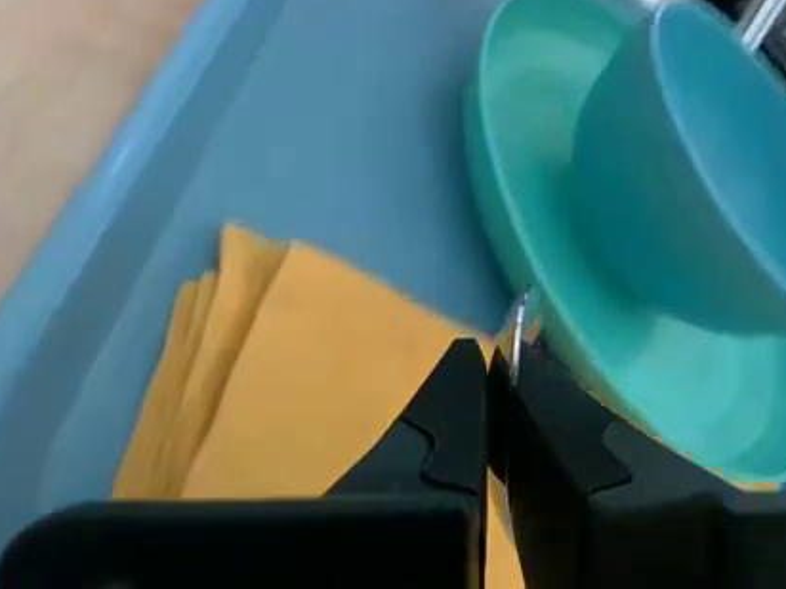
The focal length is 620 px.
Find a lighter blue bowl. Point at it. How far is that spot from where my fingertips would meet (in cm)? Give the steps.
Where the fingertips would meet: pixel (479, 360), depth ≈ 11.0 cm
Lighter blue bowl: pixel (716, 218), depth ≈ 20.5 cm
Forward = object depth − fingertip depth = 20.5 − 11.0 = 9.5 cm
Right of the fingertips ≈ 8.8 cm
Down from the fingertips ≈ -3.0 cm
Total distance = √(forward² + right² + down²) = √(9.5² + 8.8² + (-3.0)²) = 13.3 cm
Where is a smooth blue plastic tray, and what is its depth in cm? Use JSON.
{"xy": [289, 134], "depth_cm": 21.3}
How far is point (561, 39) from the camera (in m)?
0.33
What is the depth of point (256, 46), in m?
0.22
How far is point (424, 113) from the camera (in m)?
0.26
